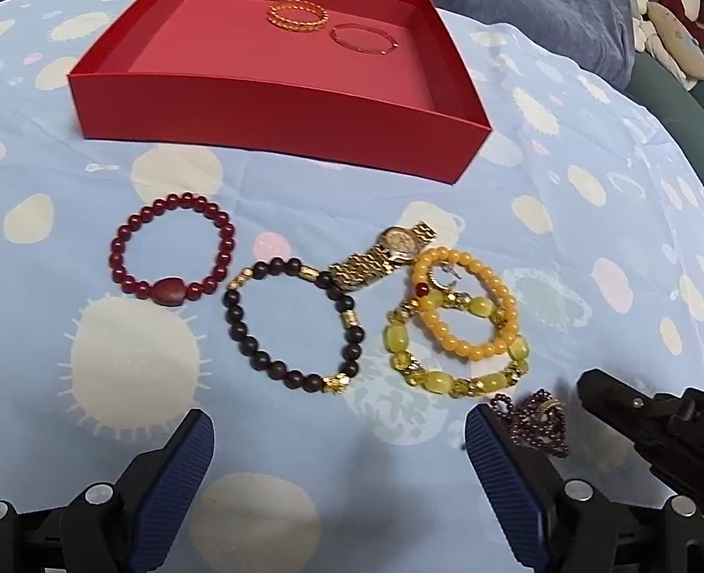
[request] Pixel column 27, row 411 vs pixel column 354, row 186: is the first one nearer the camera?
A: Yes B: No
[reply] A
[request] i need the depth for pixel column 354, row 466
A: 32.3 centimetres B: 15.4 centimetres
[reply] B
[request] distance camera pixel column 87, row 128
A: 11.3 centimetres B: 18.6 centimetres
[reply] B
